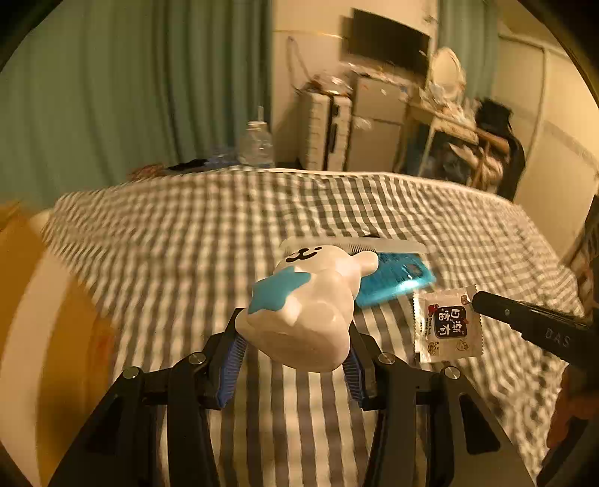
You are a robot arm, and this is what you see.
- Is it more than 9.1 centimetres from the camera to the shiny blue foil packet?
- yes
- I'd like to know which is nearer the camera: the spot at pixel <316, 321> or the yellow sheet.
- I don't see a yellow sheet.
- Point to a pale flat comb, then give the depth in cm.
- <389, 245>, 22 centimetres
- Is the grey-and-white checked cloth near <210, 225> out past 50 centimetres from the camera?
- no
